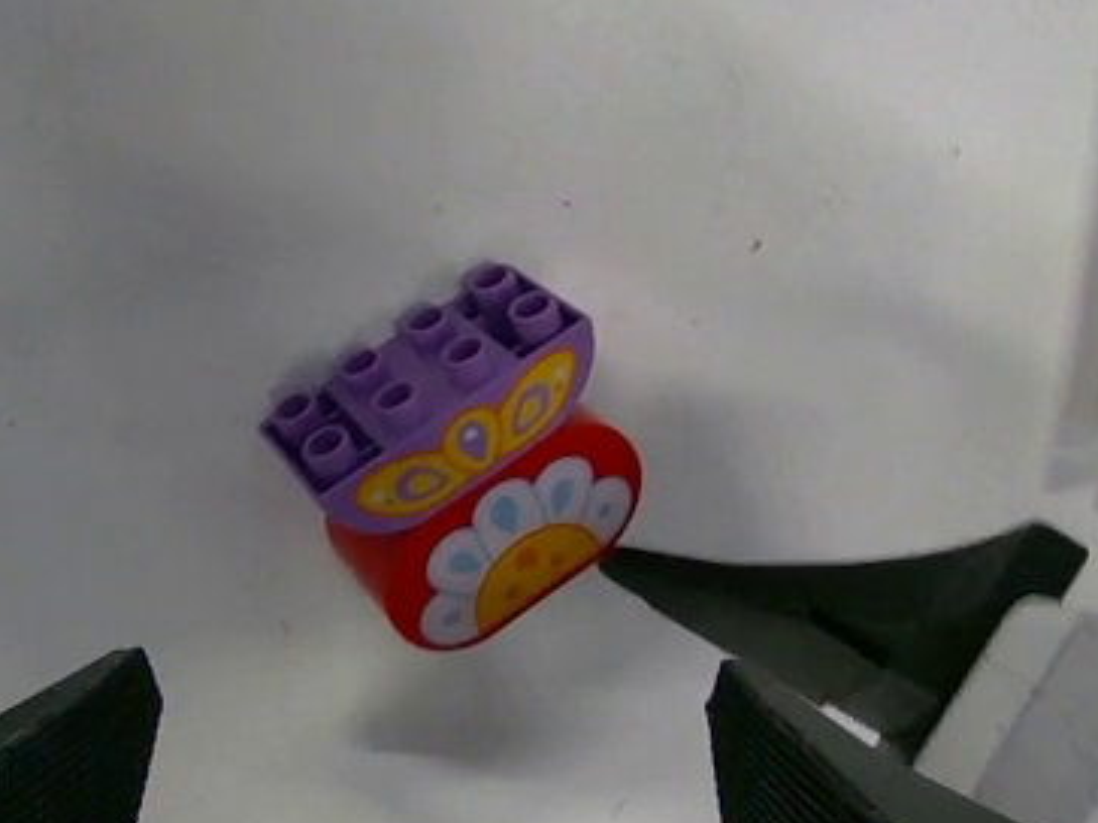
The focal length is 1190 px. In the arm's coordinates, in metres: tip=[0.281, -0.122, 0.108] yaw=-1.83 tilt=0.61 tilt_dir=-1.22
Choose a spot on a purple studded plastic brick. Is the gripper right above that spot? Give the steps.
Purple studded plastic brick: pixel (482, 370)
Spot straight below the gripper: (181, 377)
Error right in the picture ≈ 0.050 m
Error up in the picture ≈ 0.002 m
Picture right, in the arm's axes = (cos(yaw), sin(yaw)) = (cos(-1.83), sin(-1.83)) = (-0.256, -0.967)
Picture up, in the arm's axes = (-sin(yaw), cos(yaw)) = (0.967, -0.256)
Move = error right × picture right + error up × picture up = 0.050 × (-0.256, -0.967) + 0.002 × (0.967, -0.256) = (-0.011, -0.049) m
Goal = tip + move = (0.281, -0.122) + (-0.011, -0.049) = (0.270, -0.171) m
Distance to move = √((-0.011)² + (-0.049)²) = 0.050 m
Lined up (within 0.02 m)? 0.050 ≥ 0.02, so no
